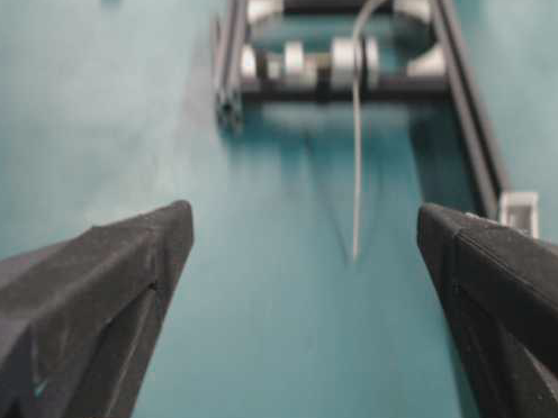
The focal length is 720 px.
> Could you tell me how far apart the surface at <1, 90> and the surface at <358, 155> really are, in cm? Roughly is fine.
approx. 30 centimeters
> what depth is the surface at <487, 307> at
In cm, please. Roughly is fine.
approx. 12 centimeters
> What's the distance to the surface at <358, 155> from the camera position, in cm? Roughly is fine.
approx. 49 centimeters
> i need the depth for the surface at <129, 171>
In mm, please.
approx. 496 millimeters
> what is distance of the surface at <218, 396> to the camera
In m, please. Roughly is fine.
approx. 0.36 meters
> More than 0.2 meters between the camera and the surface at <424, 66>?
yep
